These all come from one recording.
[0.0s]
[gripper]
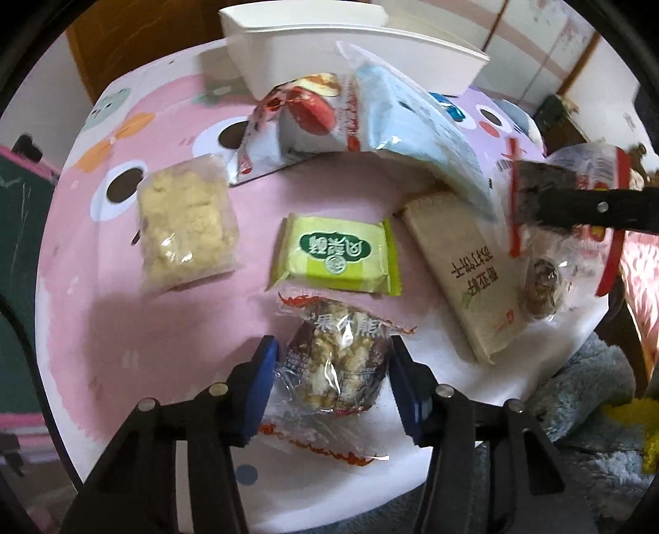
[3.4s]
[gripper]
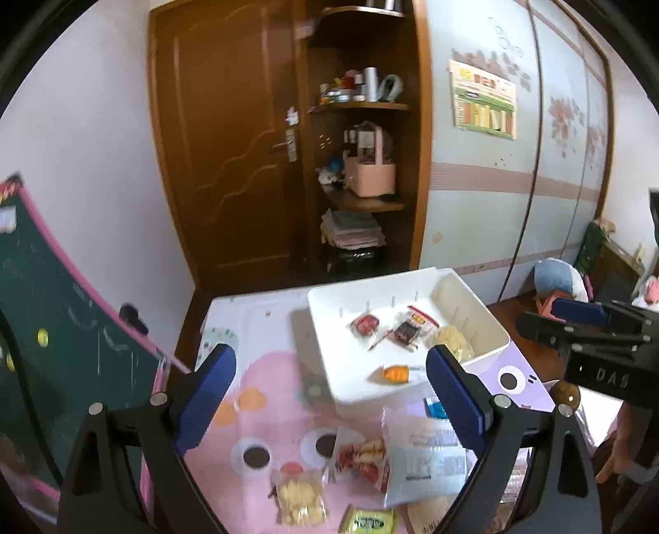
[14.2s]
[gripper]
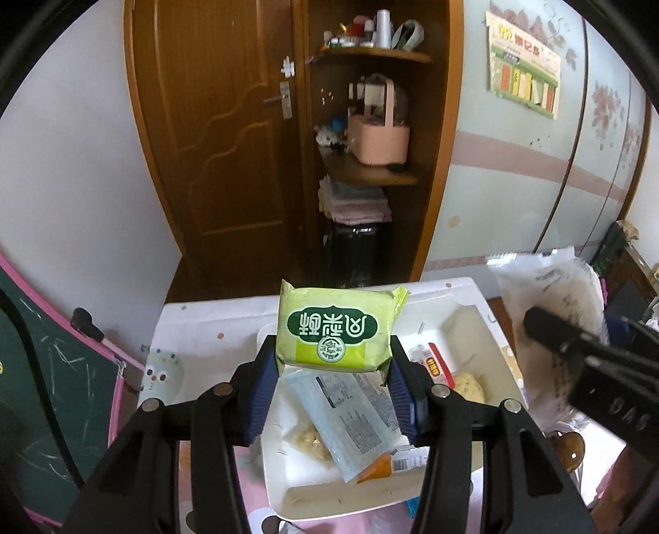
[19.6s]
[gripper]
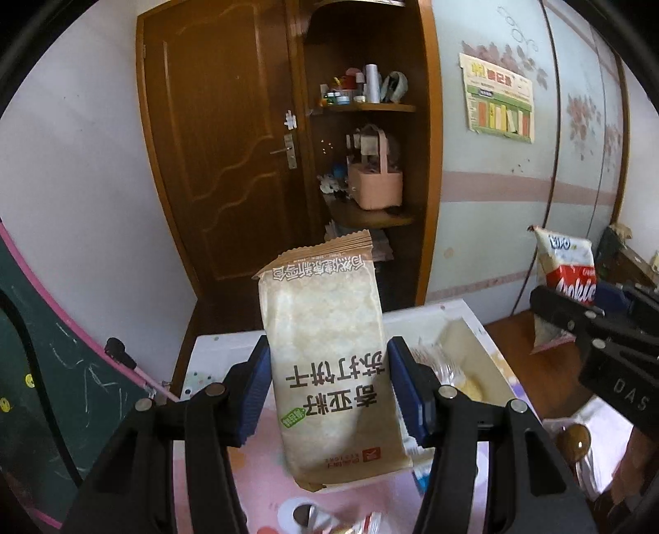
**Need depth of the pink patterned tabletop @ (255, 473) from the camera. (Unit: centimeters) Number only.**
29.5

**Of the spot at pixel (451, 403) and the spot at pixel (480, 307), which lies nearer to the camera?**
spot at pixel (451, 403)

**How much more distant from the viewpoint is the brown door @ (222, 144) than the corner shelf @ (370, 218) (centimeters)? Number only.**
19.8

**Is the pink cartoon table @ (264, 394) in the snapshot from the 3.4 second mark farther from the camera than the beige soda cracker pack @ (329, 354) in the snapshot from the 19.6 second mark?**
yes

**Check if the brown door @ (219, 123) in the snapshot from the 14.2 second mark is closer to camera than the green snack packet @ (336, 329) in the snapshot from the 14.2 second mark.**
no

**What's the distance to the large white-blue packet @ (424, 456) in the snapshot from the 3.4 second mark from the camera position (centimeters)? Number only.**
23.9

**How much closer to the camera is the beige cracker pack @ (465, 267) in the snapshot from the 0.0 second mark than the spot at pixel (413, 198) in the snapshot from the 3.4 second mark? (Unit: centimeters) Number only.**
78.9

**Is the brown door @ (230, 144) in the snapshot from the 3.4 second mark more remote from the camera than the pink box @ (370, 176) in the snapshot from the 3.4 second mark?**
yes

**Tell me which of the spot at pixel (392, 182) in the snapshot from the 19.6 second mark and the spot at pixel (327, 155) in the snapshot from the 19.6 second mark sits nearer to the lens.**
spot at pixel (392, 182) in the snapshot from the 19.6 second mark

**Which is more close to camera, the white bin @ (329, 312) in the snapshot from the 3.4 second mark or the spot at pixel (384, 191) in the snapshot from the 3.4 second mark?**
white bin @ (329, 312) in the snapshot from the 3.4 second mark

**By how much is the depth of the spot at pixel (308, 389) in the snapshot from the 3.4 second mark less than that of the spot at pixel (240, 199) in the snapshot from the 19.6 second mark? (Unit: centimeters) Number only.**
91.3

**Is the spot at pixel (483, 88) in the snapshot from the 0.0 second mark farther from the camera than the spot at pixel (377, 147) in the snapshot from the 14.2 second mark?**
yes

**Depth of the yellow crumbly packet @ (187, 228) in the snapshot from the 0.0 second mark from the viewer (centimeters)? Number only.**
11.3

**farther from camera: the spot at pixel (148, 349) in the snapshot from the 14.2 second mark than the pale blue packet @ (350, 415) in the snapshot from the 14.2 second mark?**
yes

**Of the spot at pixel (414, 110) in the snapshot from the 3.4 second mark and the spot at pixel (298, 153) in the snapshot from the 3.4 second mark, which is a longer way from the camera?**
spot at pixel (298, 153) in the snapshot from the 3.4 second mark

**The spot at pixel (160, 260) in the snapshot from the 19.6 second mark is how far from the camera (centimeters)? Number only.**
118.2

